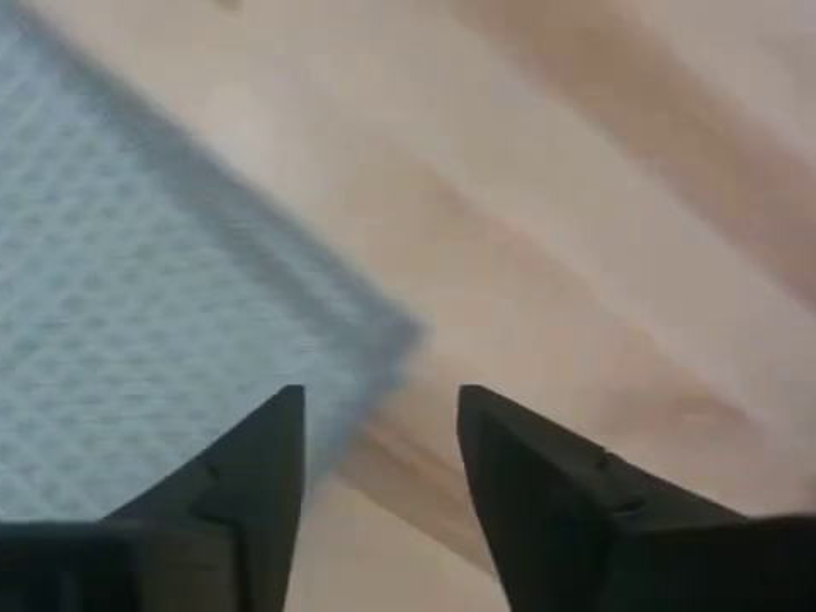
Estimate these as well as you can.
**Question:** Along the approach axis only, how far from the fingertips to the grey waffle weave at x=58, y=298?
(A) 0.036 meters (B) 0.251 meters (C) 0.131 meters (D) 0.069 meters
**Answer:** (A)

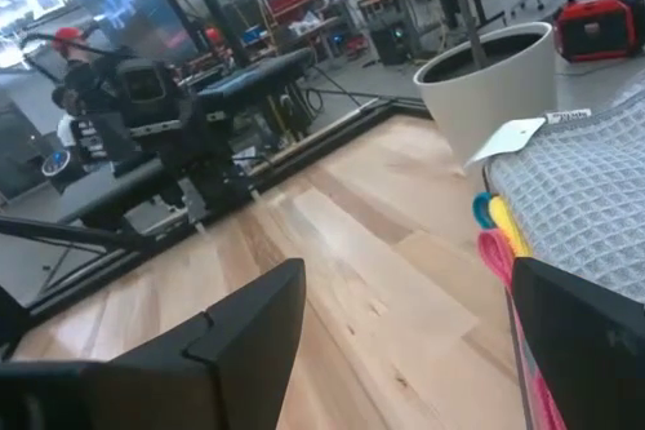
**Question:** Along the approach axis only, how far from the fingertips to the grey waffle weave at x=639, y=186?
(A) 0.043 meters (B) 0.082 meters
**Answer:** (B)

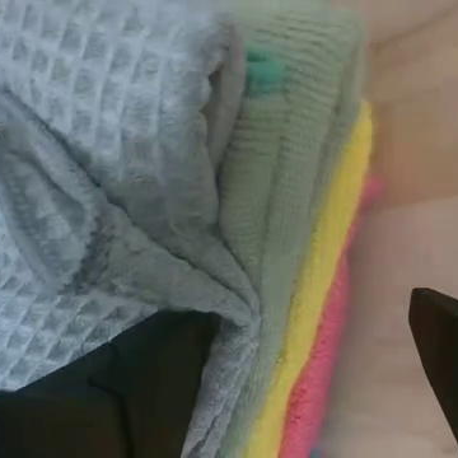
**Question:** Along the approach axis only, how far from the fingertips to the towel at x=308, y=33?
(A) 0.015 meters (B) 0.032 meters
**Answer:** (A)

